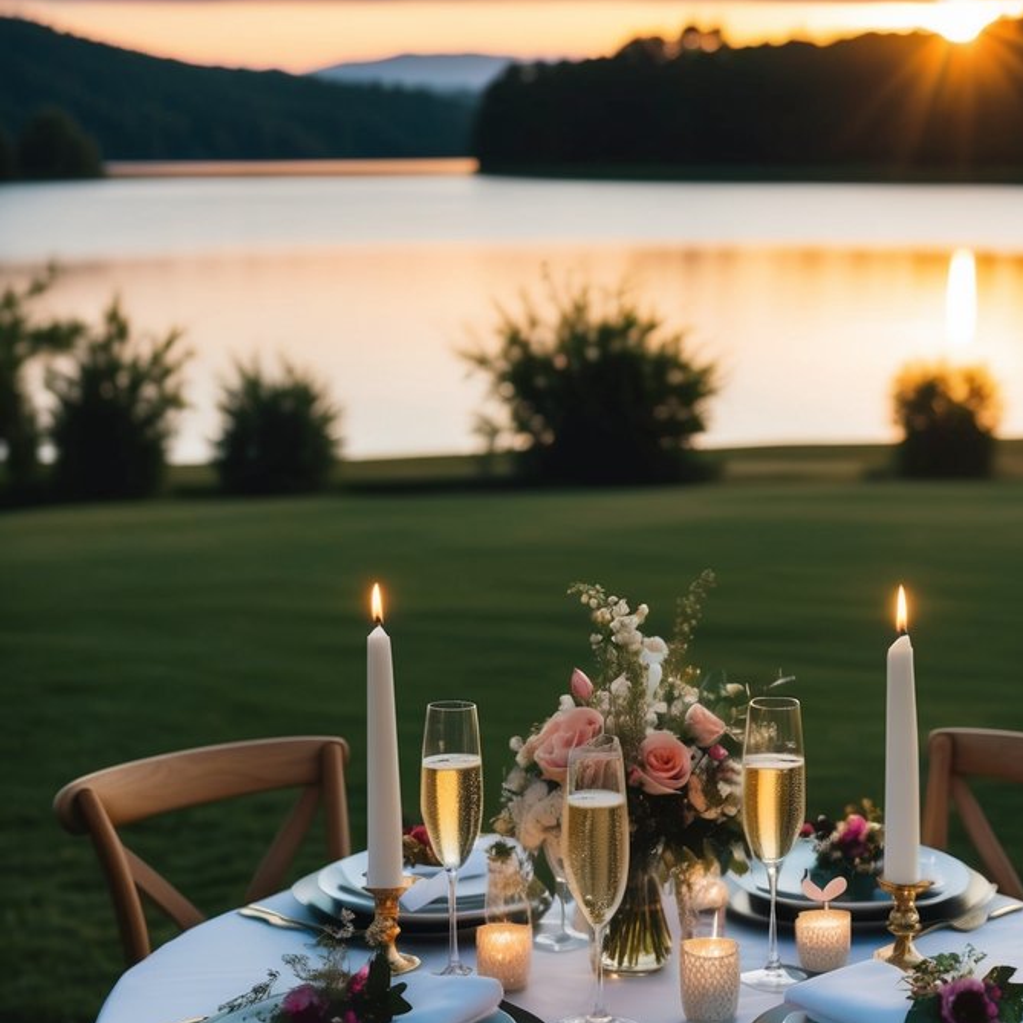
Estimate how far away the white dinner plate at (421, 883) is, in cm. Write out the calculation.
Opposite edges: (295, 888), (487, 864)
True size ≈ 33.7 cm
Size in the image = √((487 − 295)² + (888 − 864)²) = 193 px
Focal length ≈ 1700 px
Depth = focal length × true size / size in the image = 1700 × 33.7 / 193 = 296.8 cm
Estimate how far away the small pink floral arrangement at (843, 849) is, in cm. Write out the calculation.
Opposite edges: (862, 799), (862, 900)
True size ≈ 17.1 cm
Size in the image = 900 − 799 = 101 px
Depth = focal length × true size / size in the image = 1700 × 17.1 / 101 = 287.8 cm
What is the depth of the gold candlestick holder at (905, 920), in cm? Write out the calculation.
Opposite edges: (909, 883), (902, 970)
True size ≈ 12.5 cm
Size in the image = √((909 − 902)² + (970 − 883)²) = 87 px
Depth = focal length × true size / size in the image = 1700 × 12.5 / 87 = 244.3 cm
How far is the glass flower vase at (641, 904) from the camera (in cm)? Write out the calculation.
Opposite edges: (656, 854), (620, 977)
True size ≈ 20.0 cm
Size in the image = √((656 − 620)² + (977 − 854)²) = 128 px
Depth = focal length × true size / size in the image = 1700 × 20.0 / 128 = 265.6 cm
